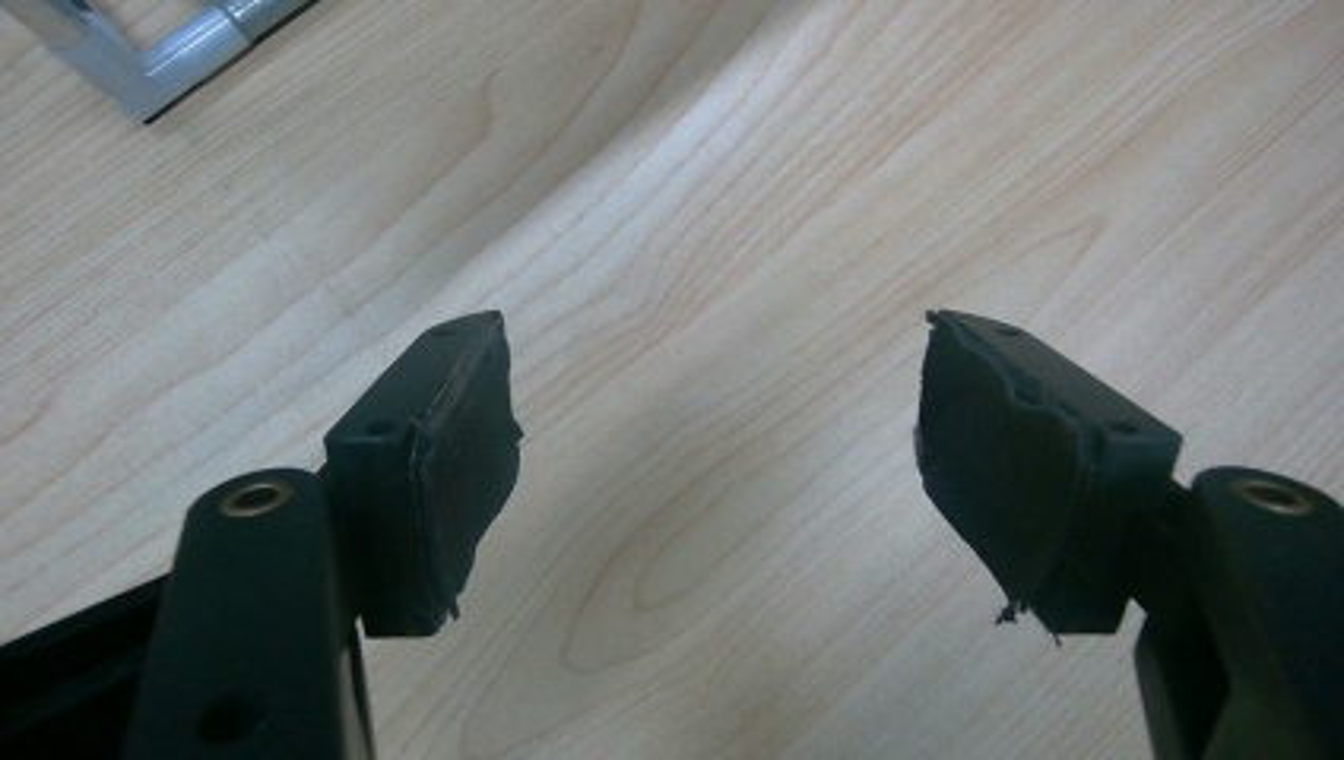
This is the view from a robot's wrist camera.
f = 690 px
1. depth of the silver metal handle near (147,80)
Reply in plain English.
From where the picture was taken, the silver metal handle near (147,80) is about 16.9 centimeters away.
